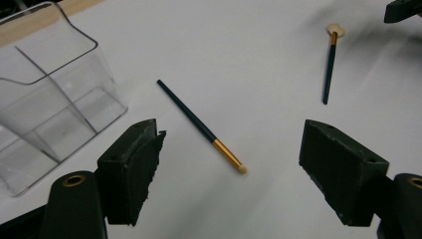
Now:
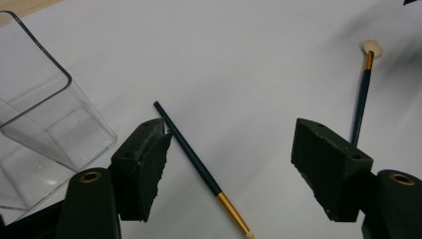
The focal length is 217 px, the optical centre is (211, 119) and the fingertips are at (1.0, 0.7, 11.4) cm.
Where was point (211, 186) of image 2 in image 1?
[207, 135]
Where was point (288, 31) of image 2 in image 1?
[264, 22]
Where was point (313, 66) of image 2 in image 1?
[287, 46]
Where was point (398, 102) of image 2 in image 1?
[358, 70]
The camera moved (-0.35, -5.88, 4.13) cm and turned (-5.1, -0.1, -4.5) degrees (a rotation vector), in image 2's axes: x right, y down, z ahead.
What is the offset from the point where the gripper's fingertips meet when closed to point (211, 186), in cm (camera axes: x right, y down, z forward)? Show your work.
In image 1: (207, 135)
Lens distortion: small
With the camera's turn undone = (207, 135) rotated by (5.1, 0.1, 4.5) degrees = (207, 115)
Disparity in y = 115 − 186 = -71 px
Pixels from centre = 115 − 119 = -4 px
Depth = (focal length × move down − pixels from centre × move ahead) ÷ disparity = (217 × (-5.88) − (-4) × 4.13) ÷ (-71) = (-1275.96 − (-16.52)) ÷ (-71) = -1259.44 ÷ (-71) = 17.7 cm
Right of the camera = (x − centre x) × depth ÷ focal length = (211 − 211) × 17.7 ÷ 217 = 0.0 cm
Down from the camera = (y − centre y) × depth ÷ focal length = (186 − 119) × 17.7 ÷ 217 = 5.5 cm
From the fingertips = (right, down, depth) − fingertips = (0.0, 5.5, 17.7) − (1.0, 0.7, 11.4) = (-1.0, 4.8, 6.3) cm
Between the fingers? no
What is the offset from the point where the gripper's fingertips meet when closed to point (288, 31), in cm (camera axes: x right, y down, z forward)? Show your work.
In image 1: (264, 22)
Lens distortion: small
With the camera's turn undone = (264, 22) rotated by (5.1, 0.1, 4.5) degrees = (275, 3)
Disparity in y = 3 − 31 = -28 px
Pixels from centre = 3 − 119 = -116 px
Depth = (focal length × move down − pixels from centre × move ahead) ÷ disparity = (217 × (-5.88) − (-116) × 4.13) ÷ (-28) = (-1275.96 − (-479.08)) ÷ (-28) = -796.88 ÷ (-28) = 28.5 cm
Right of the camera = (x − centre x) × depth ÷ focal length = (288 − 211) × 28.5 ÷ 217 = 10.1 cm
Down from the camera = (y − centre y) × depth ÷ focal length = (31 − 119) × 28.5 ÷ 217 = -11.6 cm
From the fingertips = (right, down, depth) − fingertips = (10.1, -11.6, 28.5) − (1.0, 0.7, 11.4) = (9.1, -12.3, 17.1) cm
Between the fingers? no
